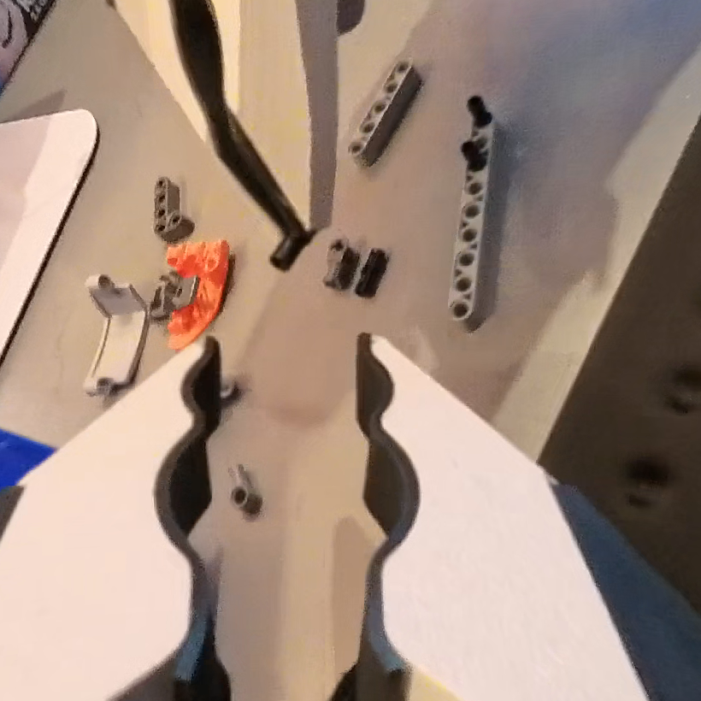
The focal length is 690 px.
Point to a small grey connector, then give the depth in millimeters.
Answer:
(245, 489), 208 millimeters

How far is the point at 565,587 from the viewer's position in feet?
0.26

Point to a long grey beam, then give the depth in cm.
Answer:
(470,218), 21.0 cm

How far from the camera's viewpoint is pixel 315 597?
7.40 inches

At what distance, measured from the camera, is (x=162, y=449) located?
97 mm

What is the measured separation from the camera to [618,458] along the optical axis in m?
0.15

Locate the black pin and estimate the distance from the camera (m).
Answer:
(288, 252), 0.145 m

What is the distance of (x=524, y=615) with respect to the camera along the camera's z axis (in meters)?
0.07

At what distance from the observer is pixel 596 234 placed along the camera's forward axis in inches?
7.76

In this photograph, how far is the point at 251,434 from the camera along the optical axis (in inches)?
8.85
